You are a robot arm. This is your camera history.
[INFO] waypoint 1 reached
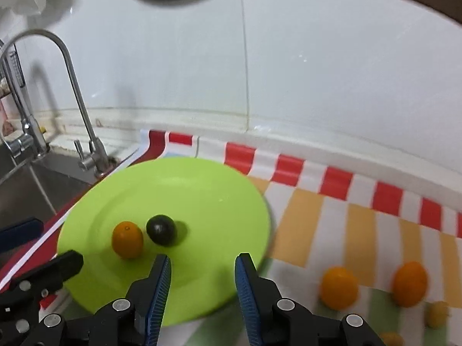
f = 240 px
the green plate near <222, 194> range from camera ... 0.261 meters
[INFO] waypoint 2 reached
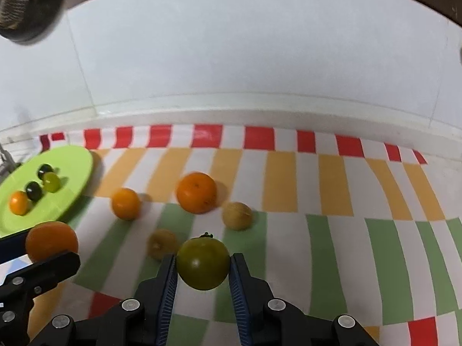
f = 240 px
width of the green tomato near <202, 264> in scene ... 0.028 meters
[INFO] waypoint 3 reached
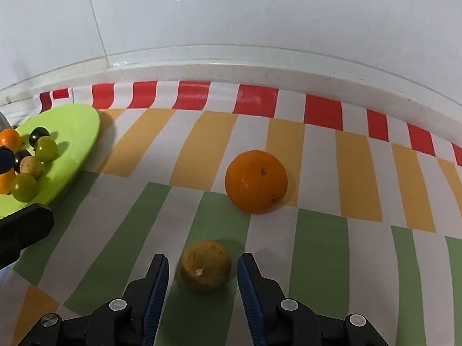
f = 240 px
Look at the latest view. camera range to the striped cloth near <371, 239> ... 0.133 meters
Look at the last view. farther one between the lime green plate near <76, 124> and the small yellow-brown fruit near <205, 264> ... The lime green plate
